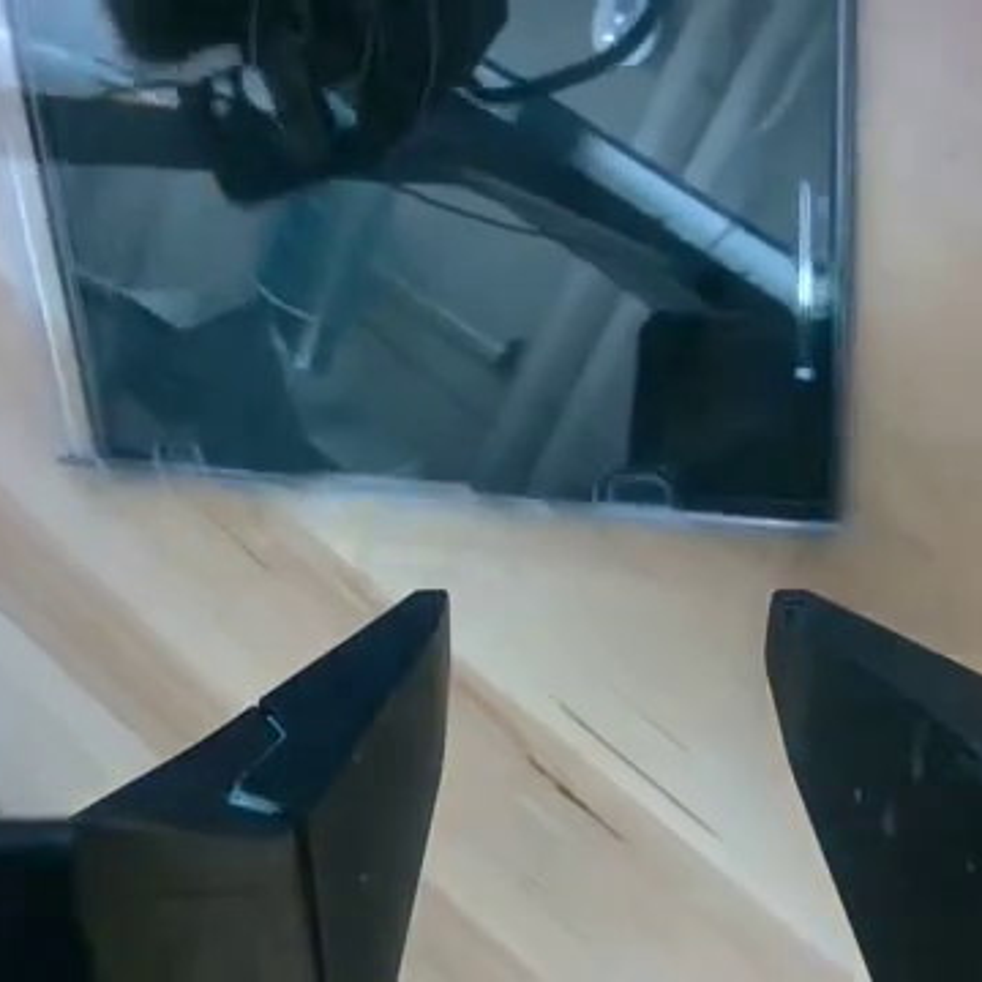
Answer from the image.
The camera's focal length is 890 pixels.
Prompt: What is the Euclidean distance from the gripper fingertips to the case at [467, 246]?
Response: 56 mm.

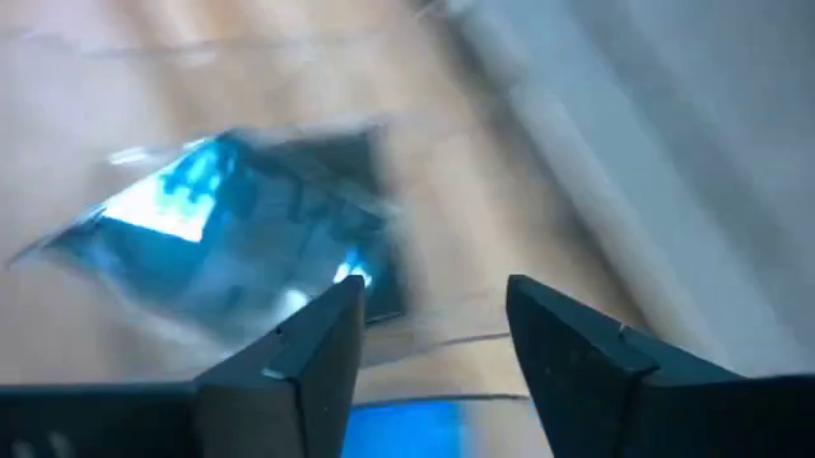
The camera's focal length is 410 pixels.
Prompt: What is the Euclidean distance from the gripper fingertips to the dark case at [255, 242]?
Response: 193 mm.

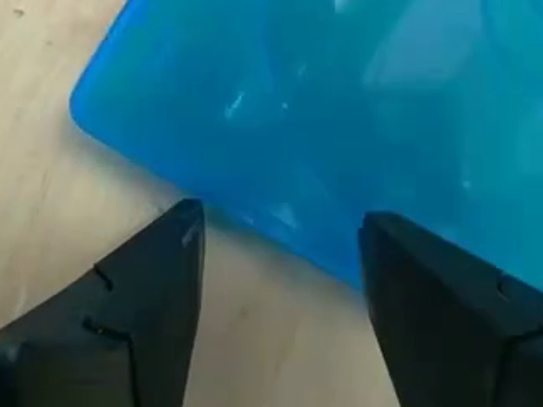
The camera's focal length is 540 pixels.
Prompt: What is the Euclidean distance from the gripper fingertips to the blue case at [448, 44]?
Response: 50 mm.

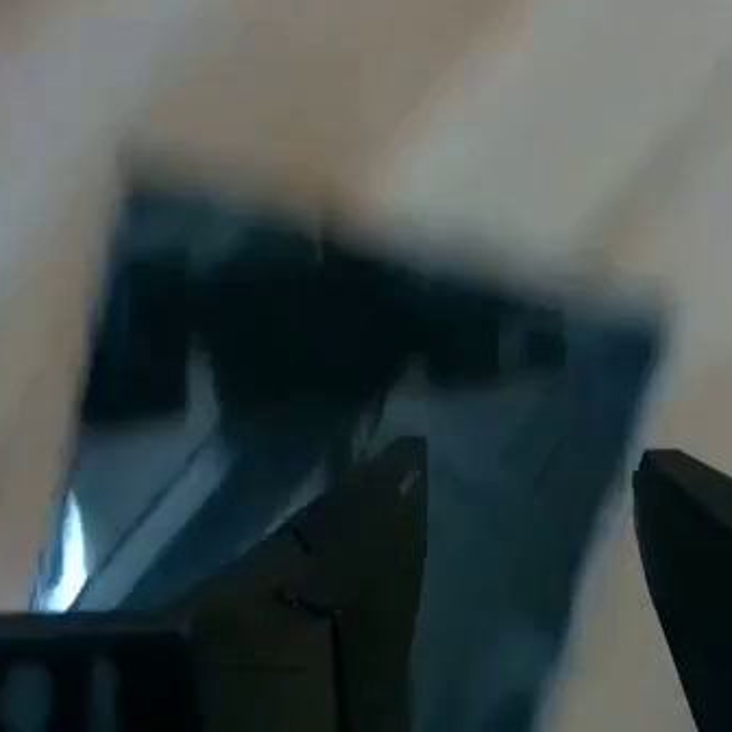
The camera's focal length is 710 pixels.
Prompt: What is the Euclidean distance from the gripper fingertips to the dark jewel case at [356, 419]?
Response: 64 mm.

